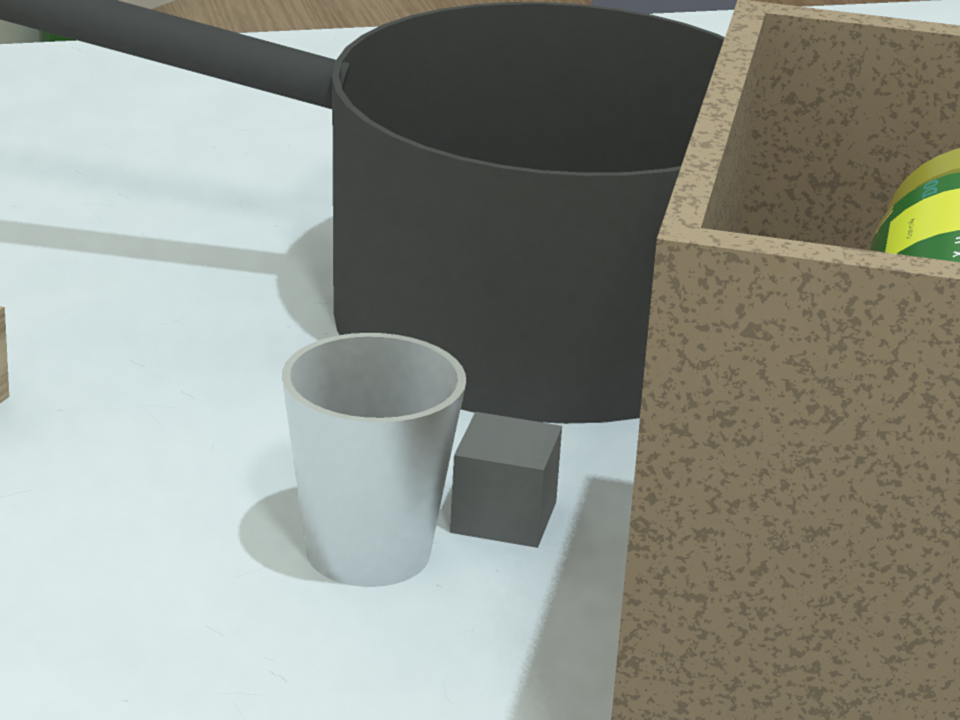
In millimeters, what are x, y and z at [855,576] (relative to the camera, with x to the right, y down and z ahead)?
(107, 62, 669)

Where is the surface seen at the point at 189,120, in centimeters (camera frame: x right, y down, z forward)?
(-15.5, -12.8, 125.1)

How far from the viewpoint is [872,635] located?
0.68 m

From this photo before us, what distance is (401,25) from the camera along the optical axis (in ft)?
3.52

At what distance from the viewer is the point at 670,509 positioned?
2.203 feet

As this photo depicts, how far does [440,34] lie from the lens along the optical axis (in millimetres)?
1090

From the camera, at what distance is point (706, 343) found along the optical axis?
64.5cm

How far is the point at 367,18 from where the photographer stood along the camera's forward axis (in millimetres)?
4005

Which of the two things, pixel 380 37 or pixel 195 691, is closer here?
pixel 195 691

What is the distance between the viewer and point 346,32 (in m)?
1.38

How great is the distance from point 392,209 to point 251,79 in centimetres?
10.2

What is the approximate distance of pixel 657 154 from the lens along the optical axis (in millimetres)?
1118

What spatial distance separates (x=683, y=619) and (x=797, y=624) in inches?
1.31

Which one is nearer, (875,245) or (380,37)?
(875,245)

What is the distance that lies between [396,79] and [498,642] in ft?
1.10

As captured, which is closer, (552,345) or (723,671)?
(723,671)

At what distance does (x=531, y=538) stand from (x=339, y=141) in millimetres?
206
